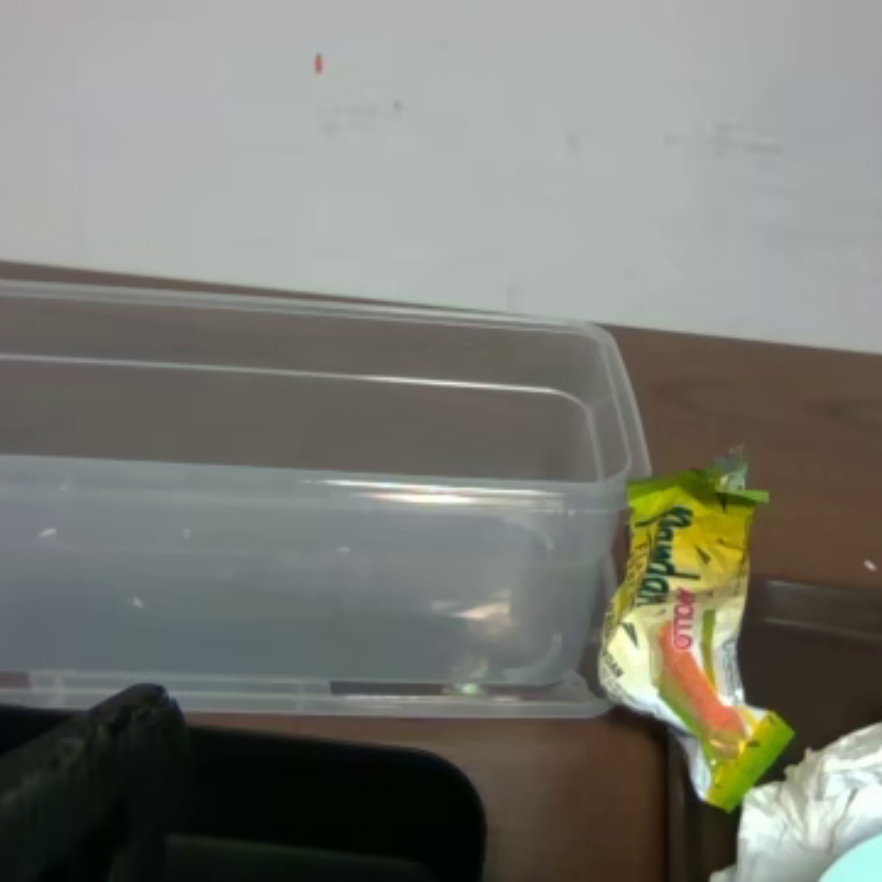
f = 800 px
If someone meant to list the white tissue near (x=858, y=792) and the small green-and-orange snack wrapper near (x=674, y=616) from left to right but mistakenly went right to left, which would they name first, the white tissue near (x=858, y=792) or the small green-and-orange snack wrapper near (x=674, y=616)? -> The white tissue
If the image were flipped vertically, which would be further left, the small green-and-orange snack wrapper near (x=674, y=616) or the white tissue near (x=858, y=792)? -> The small green-and-orange snack wrapper
